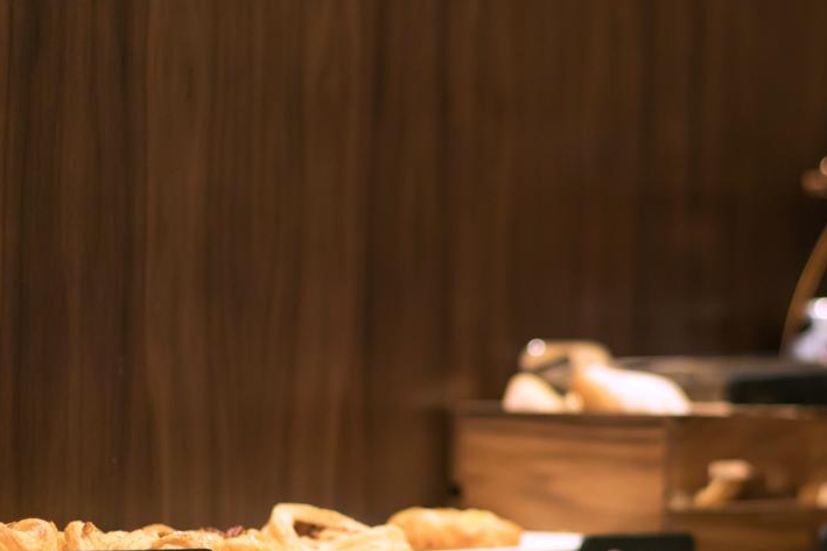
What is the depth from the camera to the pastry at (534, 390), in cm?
222.9
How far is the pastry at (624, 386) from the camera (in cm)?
216.6
